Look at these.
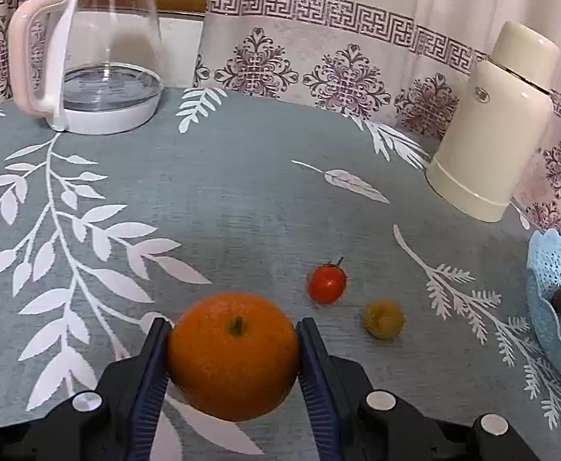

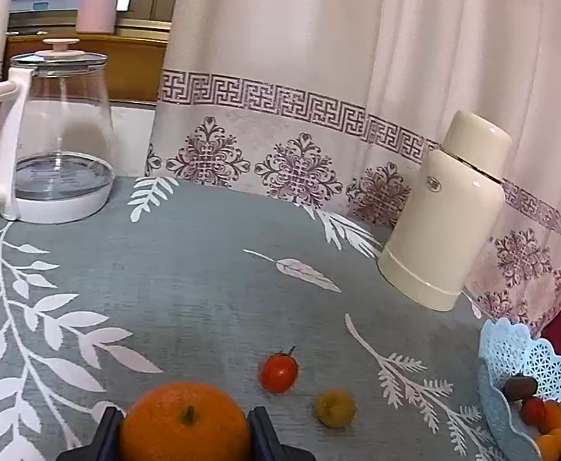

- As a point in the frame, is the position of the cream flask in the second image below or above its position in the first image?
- below
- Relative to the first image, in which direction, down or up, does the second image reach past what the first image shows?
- up
